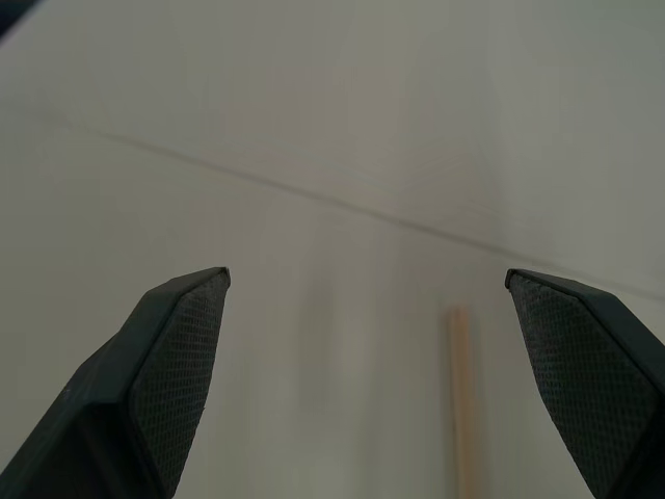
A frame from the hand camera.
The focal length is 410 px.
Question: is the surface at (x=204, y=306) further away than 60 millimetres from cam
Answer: yep

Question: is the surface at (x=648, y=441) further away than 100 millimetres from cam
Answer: nope

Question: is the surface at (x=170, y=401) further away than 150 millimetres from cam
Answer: nope

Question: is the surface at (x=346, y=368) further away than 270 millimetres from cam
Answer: nope

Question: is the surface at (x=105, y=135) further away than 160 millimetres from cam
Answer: yep

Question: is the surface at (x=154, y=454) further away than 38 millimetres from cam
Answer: yep

